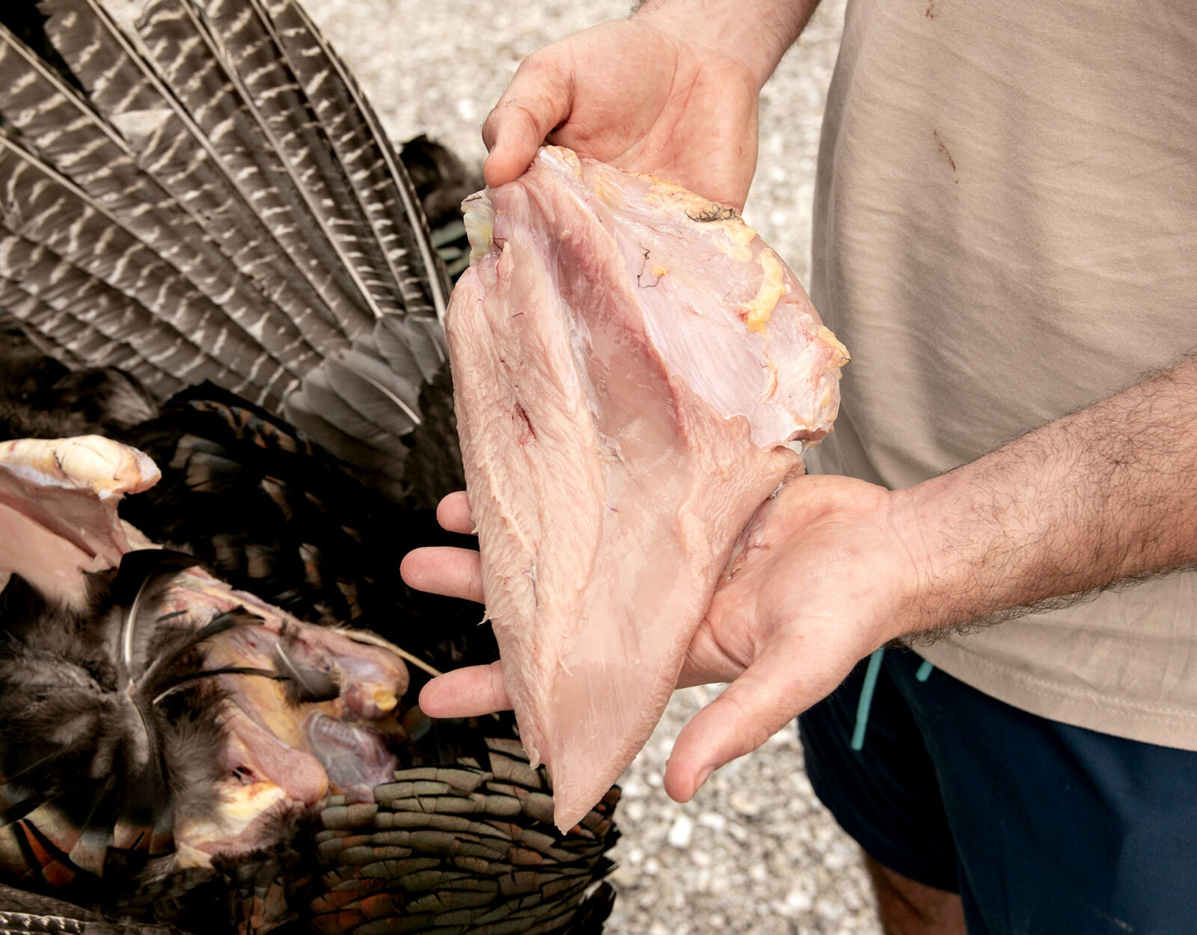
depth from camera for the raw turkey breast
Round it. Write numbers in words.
Fifty-five centimetres.

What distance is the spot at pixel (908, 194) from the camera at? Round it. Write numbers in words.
Fifty-nine centimetres.

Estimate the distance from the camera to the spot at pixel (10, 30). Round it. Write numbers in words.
Seventy-one centimetres.

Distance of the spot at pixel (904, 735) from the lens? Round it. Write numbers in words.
Seventy-one centimetres.

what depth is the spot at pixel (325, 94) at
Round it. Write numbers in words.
Seventy-five centimetres.

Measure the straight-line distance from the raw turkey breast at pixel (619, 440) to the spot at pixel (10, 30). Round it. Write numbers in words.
Thirty-nine centimetres.

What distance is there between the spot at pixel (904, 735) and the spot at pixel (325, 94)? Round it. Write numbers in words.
Forty-four centimetres.

